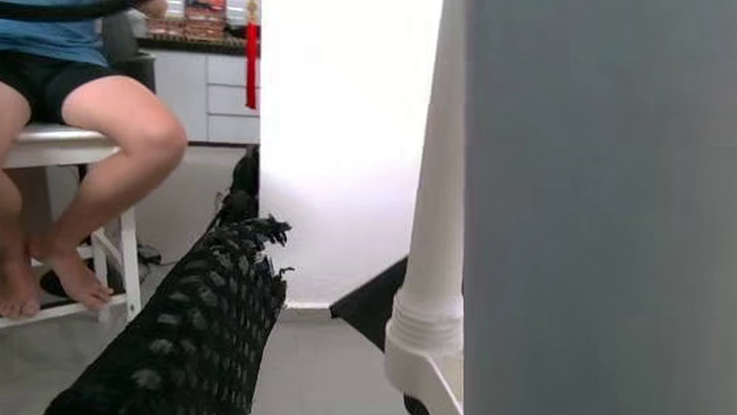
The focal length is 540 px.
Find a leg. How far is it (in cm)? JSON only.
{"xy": [114, 107], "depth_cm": 108.8}
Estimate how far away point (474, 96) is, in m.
0.050
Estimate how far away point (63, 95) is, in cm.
110.8
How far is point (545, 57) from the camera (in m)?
0.045
